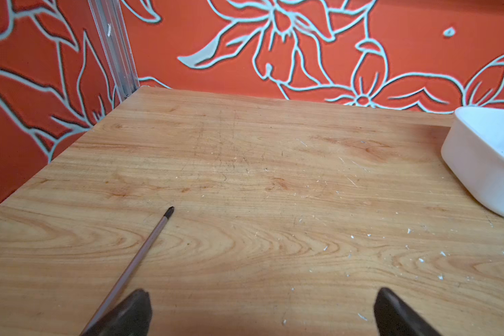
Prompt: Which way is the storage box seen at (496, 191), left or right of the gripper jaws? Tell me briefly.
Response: Looks like right.

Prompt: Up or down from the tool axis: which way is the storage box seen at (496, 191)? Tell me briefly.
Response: Shift down.

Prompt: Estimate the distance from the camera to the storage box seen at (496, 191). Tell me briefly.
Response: About 252 mm.

